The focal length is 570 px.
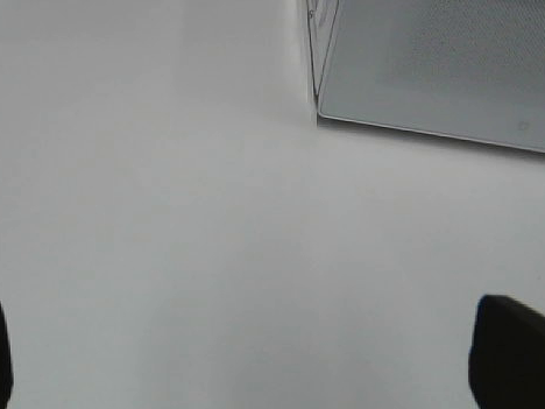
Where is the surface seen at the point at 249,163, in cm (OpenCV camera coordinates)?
(-1.8, -3.2, 44.2)

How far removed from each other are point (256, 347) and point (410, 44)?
0.773ft

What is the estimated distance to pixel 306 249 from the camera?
1.290 feet

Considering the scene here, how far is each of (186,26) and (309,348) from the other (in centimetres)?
34.8

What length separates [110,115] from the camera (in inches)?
18.21

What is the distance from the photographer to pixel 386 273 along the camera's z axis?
0.387m

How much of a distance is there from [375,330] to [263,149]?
0.167m

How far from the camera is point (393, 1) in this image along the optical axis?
0.384m

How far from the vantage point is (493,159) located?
0.465m

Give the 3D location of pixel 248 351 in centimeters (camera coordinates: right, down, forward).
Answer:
(-1.4, 8.6, 34.2)

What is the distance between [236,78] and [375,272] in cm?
22.2

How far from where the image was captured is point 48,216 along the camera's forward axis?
391 mm

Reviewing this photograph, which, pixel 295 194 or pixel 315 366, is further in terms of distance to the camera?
pixel 295 194

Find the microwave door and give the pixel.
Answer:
(476, 40)

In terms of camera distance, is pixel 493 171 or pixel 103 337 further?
pixel 493 171

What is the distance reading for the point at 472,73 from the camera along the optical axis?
429mm

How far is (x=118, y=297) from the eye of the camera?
14.00 inches

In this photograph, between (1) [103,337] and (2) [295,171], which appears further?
(2) [295,171]
